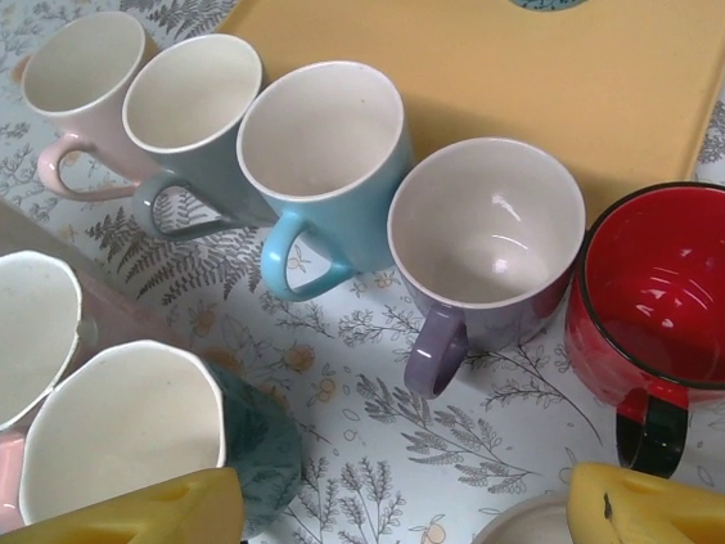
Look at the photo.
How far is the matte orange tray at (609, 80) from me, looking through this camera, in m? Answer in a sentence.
The matte orange tray at (609, 80) appears at a camera distance of 0.338 meters.
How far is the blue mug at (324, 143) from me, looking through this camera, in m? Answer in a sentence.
The blue mug at (324, 143) appears at a camera distance of 0.283 meters.
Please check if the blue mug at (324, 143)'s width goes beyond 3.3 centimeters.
Yes
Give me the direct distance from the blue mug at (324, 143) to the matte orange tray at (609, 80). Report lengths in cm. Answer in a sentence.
The segment joining the blue mug at (324, 143) and the matte orange tray at (609, 80) has a length of 20.3 centimeters.
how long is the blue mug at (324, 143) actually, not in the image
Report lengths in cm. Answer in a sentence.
Lengthwise, the blue mug at (324, 143) comes in at around 11.4 centimeters.
